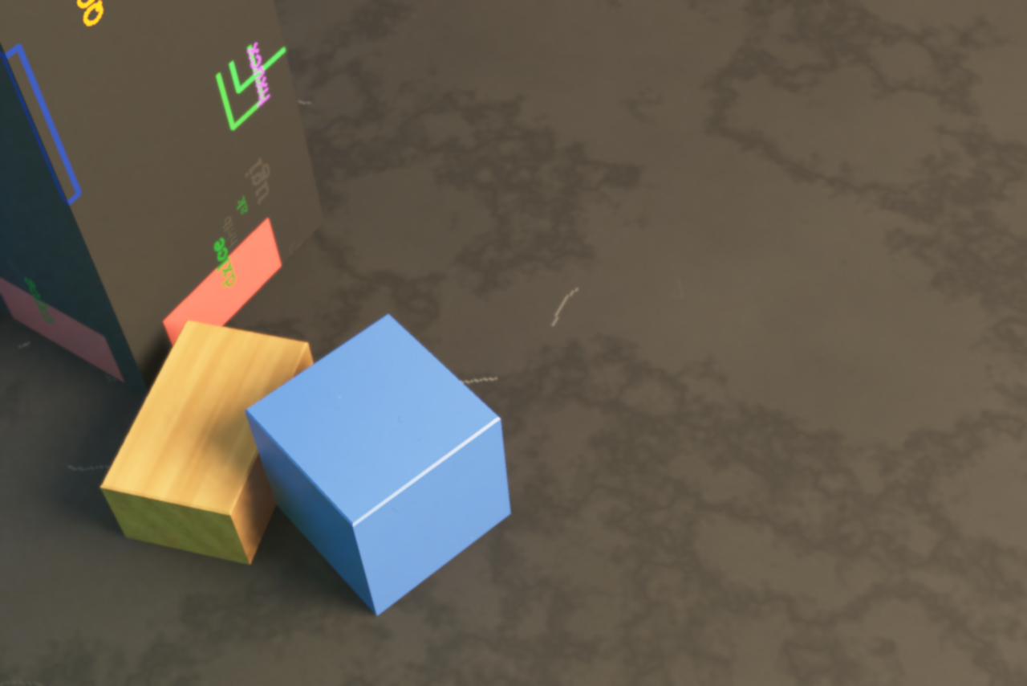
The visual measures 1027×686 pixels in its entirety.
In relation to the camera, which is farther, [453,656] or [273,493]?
[273,493]

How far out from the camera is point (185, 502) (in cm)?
34.2

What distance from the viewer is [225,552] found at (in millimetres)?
356

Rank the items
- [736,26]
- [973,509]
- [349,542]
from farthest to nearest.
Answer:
[736,26], [973,509], [349,542]

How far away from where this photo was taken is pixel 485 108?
45.3 cm

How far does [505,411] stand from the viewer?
1.256ft

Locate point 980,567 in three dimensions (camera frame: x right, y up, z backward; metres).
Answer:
(0.110, -0.053, -0.348)

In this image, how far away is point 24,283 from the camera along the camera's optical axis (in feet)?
1.264

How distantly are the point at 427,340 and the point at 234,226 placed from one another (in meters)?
0.060

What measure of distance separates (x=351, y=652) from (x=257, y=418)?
59 millimetres

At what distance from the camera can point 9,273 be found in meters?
0.387

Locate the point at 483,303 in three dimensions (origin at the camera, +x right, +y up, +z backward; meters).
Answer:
(-0.008, 0.011, -0.406)

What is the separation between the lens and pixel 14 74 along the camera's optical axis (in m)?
0.302

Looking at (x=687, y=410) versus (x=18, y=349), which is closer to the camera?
(x=687, y=410)

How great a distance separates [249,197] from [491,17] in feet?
0.422

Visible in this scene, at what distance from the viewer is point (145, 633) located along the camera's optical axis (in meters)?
0.349

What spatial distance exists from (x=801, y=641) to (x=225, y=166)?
0.184 m

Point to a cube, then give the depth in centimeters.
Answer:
[383,461], 32.5 centimeters
